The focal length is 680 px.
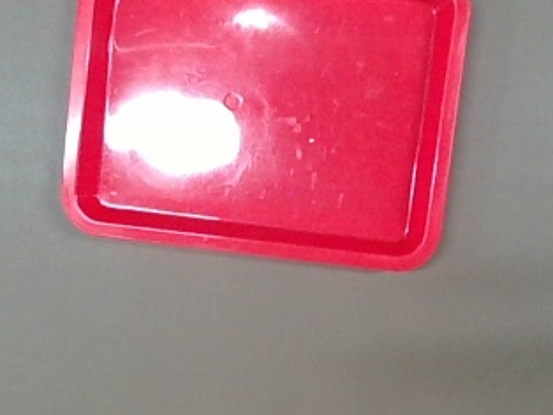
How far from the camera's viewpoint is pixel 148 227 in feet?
1.998

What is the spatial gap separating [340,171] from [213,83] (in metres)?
0.138

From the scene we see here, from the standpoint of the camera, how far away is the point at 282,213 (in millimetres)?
627

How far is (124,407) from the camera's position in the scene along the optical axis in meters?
0.638

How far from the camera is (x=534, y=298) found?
2.053ft

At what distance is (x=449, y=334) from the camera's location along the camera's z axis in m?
0.628

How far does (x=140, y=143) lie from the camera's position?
2.065 ft

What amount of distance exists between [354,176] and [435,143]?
0.257 feet

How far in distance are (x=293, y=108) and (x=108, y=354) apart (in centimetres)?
28.5

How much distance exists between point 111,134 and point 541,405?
47.5 cm

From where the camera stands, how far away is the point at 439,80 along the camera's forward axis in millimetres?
602

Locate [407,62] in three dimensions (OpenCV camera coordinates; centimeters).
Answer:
(11.9, -13.0, 61.9)

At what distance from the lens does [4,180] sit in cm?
63.4

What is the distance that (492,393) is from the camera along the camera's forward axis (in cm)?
62.9

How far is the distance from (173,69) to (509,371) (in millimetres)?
420

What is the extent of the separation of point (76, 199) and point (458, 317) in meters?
0.363

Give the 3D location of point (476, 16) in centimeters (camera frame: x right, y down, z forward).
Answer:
(18.1, -17.2, 61.8)

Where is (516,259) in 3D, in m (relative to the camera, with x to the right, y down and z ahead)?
(0.225, 0.049, 0.625)
